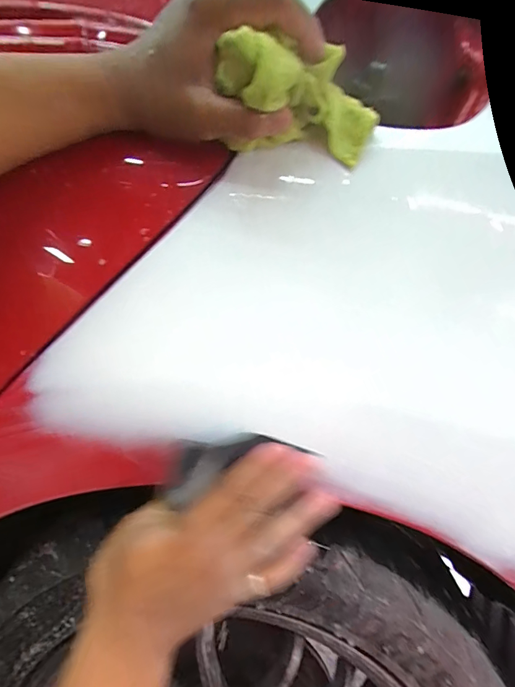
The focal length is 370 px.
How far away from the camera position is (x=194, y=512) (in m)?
0.255

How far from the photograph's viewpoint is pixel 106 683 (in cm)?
22.1

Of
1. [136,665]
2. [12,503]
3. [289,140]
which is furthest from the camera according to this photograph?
[12,503]

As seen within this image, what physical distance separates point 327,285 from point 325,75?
0.523 feet

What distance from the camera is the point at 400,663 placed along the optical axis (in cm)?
31.8

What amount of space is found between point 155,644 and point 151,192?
0.312 meters

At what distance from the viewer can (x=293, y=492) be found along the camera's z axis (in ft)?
0.901

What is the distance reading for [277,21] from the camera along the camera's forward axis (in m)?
0.226

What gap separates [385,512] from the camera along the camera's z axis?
0.286 metres

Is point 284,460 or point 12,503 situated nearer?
point 284,460

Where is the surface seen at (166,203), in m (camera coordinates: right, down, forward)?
(-0.068, -0.105, 0.278)

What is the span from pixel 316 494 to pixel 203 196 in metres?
0.240

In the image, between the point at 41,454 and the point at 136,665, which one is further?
the point at 41,454

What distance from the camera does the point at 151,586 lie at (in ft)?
0.793

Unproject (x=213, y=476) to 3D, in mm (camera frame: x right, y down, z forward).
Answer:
(-31, 94, 263)

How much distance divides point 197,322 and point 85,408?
4.57 inches

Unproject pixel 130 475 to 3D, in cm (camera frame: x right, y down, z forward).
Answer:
(-9.9, 10.4, 29.2)

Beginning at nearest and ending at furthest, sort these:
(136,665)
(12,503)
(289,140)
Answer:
(136,665) → (289,140) → (12,503)

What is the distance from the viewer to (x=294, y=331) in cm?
35.9

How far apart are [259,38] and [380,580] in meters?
0.406

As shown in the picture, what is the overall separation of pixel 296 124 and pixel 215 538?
0.299 m

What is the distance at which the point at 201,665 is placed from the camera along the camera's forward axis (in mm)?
350

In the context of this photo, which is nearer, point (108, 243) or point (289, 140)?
point (289, 140)
